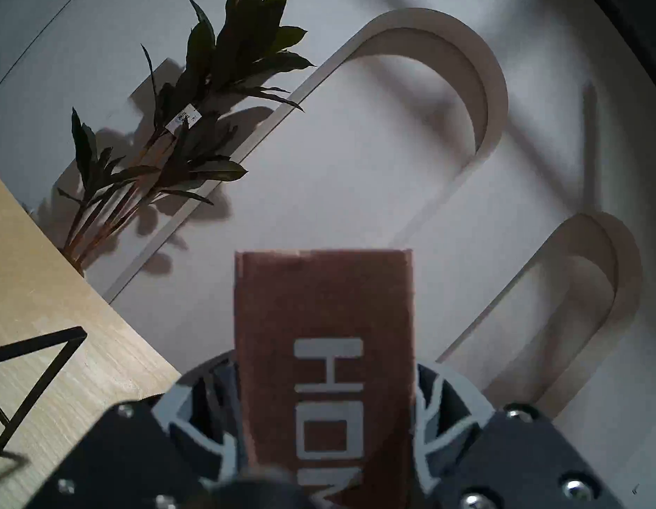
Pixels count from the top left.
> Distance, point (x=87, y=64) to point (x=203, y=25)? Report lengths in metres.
Approximately 0.87m
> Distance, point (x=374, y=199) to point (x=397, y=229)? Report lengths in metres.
Approximately 0.19m
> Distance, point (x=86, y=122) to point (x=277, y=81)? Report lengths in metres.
Approximately 0.96m
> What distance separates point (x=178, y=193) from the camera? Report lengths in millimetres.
Approximately 1334mm
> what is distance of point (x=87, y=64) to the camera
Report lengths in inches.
Approximately 57in
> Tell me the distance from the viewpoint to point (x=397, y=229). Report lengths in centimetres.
Approximately 167cm
